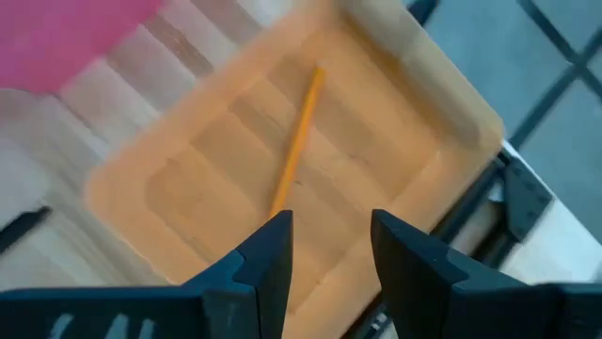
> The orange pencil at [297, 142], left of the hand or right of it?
left
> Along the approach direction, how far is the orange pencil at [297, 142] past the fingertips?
16.7 cm
